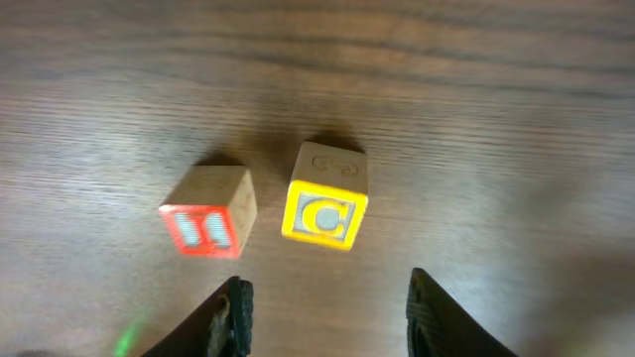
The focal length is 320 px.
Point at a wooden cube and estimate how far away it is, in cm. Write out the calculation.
Position in the image: (208, 211)
Edges: (160, 212), (256, 212)
Size in pixels = 256 − 160 = 96 px
Real size ≈ 4.3 cm
Depth = focal length × real size ÷ size in pixels = 320 × 4.3 ÷ 96 = 14.3 cm
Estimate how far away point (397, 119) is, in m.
0.130
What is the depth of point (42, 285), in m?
0.241
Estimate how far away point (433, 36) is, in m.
0.111
